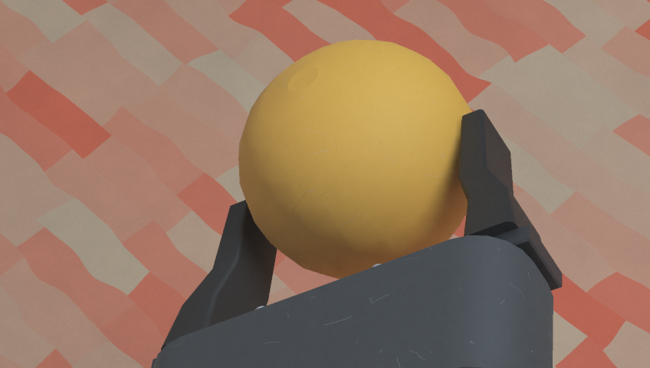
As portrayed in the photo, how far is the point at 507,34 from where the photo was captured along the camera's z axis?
0.856 m

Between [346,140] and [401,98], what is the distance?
0.019 metres

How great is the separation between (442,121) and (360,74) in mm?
25

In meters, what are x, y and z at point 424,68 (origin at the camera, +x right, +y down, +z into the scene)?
(0.027, -0.031, 0.548)

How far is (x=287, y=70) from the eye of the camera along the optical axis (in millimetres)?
558

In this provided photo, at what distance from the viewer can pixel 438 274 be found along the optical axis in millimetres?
483

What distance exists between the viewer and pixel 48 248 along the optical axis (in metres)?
0.807

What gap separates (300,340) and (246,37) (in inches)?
15.34

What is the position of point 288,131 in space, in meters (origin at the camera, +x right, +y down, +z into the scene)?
(-0.010, -0.014, 0.538)

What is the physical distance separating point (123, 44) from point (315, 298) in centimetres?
38.9

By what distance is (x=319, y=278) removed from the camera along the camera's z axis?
0.787 m

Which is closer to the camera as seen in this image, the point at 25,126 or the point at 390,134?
the point at 390,134

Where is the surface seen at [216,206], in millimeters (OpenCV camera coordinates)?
(-43, 9, 813)

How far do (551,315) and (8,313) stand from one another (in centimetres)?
34.6

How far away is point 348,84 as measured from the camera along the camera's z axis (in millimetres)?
538

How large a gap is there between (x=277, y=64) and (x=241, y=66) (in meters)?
0.015

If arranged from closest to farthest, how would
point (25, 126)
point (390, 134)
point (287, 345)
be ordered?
point (287, 345), point (390, 134), point (25, 126)

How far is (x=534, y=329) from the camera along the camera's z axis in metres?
0.477

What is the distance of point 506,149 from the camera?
54.9cm

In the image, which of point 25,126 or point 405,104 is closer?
point 405,104

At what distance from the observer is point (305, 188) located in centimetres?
53.5

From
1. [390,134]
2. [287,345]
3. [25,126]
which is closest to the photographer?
[287,345]

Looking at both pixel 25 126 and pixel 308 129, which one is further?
pixel 25 126
